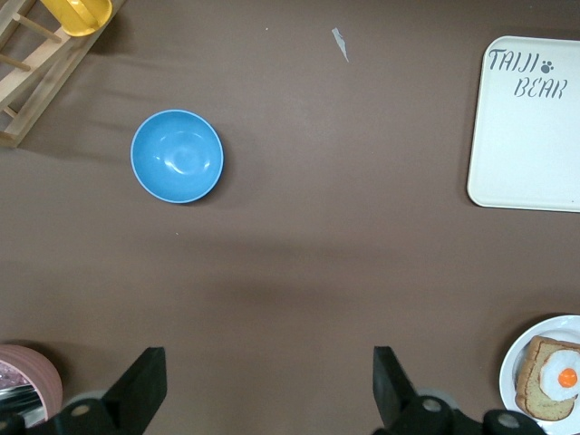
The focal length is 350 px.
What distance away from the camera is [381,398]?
13.3 centimetres

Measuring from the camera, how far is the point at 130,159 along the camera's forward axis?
22.04 inches

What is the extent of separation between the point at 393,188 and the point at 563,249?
1.030 feet

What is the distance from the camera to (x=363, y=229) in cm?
58.2

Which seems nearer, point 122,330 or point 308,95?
point 308,95

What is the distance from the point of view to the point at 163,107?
1.798 ft

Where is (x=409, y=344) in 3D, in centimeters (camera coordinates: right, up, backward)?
(20.3, -21.6, -61.2)

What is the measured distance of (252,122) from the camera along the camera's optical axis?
55.4 cm

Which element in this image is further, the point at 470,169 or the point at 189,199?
the point at 470,169

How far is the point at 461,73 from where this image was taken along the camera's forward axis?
1.801 ft

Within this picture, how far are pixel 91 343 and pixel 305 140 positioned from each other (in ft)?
1.65

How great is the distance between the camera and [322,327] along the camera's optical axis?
0.60 m

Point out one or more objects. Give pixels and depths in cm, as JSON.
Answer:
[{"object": "white plate", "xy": [509, 372], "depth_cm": 59.9}]

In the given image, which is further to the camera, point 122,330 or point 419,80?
point 122,330

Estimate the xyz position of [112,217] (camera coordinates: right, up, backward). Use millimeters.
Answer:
(-295, 6, -572)

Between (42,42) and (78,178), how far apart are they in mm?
209

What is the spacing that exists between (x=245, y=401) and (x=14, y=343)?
41.0 cm

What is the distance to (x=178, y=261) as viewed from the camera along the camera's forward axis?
0.58m
